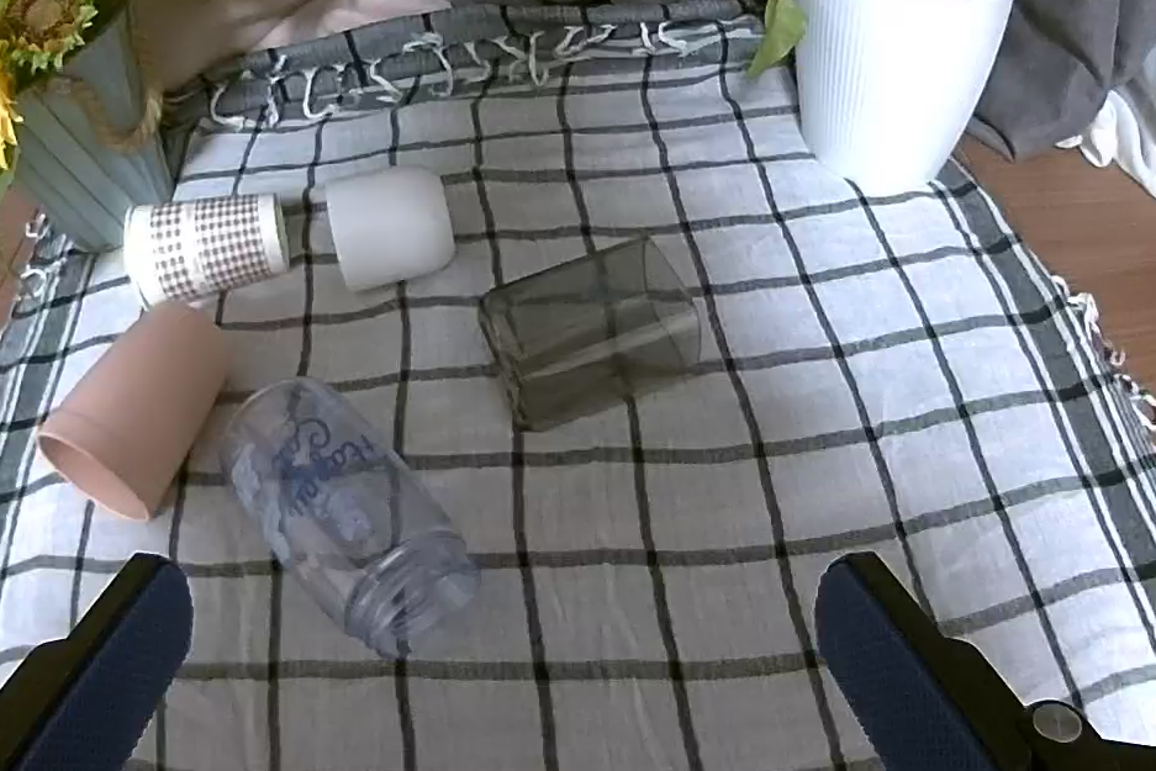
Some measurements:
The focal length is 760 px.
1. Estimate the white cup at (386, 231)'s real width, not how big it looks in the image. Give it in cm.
around 6.6 centimeters
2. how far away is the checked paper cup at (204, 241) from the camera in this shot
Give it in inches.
around 16.7 inches
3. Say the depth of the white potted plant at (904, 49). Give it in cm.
around 35.3 centimeters
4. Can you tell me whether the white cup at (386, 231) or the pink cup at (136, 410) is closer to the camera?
the pink cup
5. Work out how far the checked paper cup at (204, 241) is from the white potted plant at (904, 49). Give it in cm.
around 41.6 centimeters
